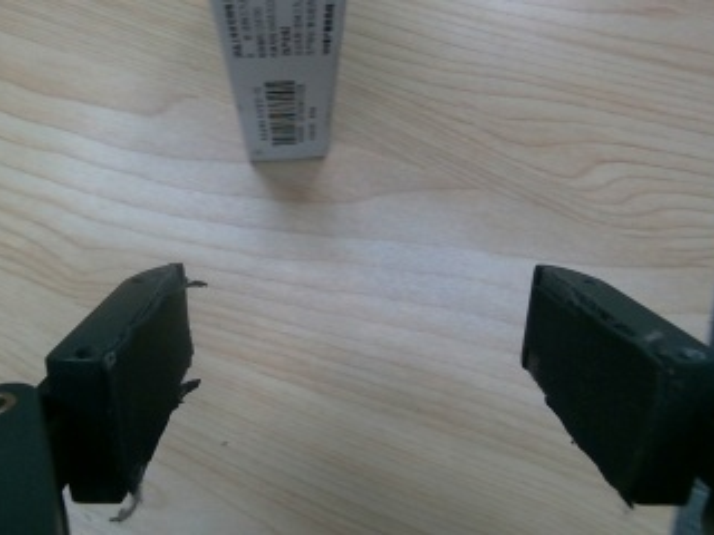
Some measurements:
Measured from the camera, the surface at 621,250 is 175 mm away.
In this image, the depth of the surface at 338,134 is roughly 177 mm.
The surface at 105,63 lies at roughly 176 mm from the camera.
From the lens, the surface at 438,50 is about 187 mm away.
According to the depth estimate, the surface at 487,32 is 190 mm from the camera.
